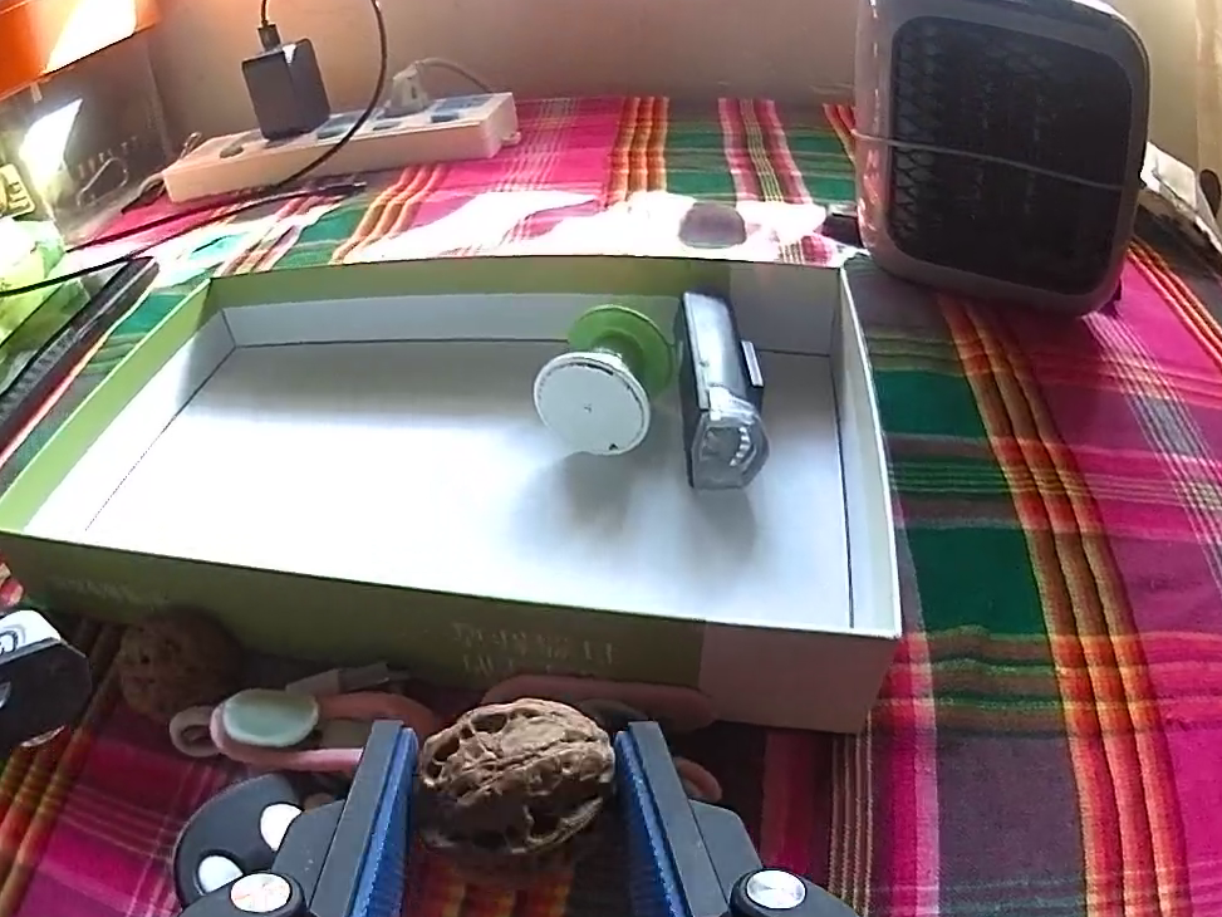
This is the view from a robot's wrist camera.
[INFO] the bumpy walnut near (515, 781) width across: 2.7 centimetres
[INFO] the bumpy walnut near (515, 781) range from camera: 10.5 centimetres
